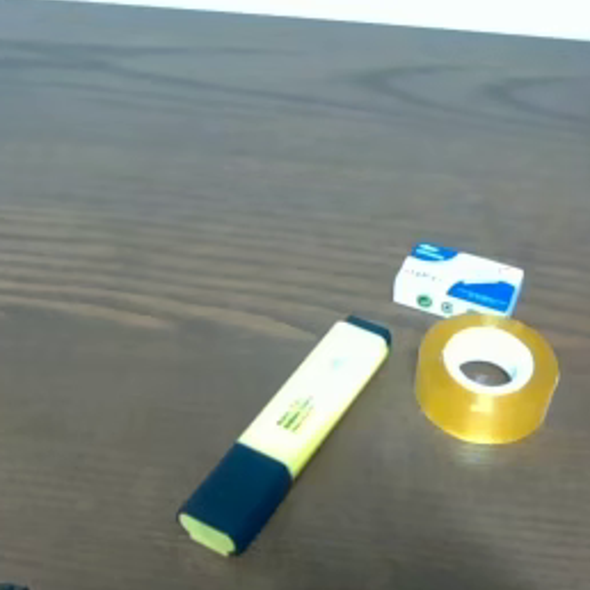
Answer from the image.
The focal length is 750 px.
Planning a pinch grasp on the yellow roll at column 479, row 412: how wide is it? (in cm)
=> 5.4 cm
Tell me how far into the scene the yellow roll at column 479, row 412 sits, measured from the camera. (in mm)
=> 281 mm
